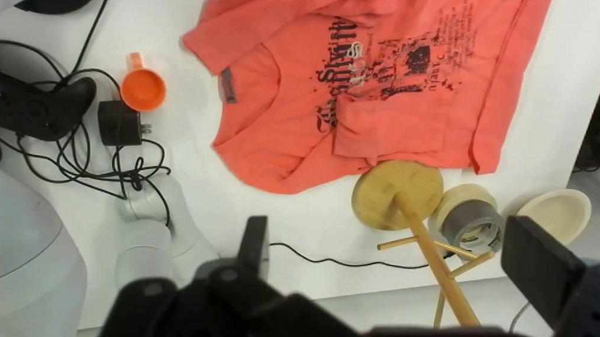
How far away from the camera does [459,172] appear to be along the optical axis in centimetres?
77.9

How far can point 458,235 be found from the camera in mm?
766

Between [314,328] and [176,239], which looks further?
[176,239]

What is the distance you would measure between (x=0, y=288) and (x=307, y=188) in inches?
19.49

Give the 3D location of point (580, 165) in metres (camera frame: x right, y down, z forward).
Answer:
(0.781, -0.009, 1.215)

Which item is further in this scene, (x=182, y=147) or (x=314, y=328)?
(x=182, y=147)

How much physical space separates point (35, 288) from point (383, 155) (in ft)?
1.752

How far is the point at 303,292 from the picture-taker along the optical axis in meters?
0.887

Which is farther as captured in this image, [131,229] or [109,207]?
[109,207]

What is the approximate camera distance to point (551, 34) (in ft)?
2.158

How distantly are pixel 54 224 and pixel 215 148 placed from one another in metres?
0.346

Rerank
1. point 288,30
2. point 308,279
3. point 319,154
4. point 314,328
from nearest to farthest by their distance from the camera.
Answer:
1. point 314,328
2. point 288,30
3. point 319,154
4. point 308,279

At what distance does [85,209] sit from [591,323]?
74.3 cm

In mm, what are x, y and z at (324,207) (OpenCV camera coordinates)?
(45, 71, 781)

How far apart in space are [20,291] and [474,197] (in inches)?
27.53

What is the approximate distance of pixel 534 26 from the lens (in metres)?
0.641

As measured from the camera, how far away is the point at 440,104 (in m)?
0.690

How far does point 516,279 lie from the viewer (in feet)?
0.489

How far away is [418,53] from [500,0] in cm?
13.0

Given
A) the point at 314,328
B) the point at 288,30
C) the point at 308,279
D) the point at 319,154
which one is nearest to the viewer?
the point at 314,328

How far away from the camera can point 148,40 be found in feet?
1.930

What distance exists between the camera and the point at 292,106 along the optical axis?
0.656m

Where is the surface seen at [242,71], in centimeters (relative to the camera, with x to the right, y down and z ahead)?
(-8.2, -13.8, 62.0)
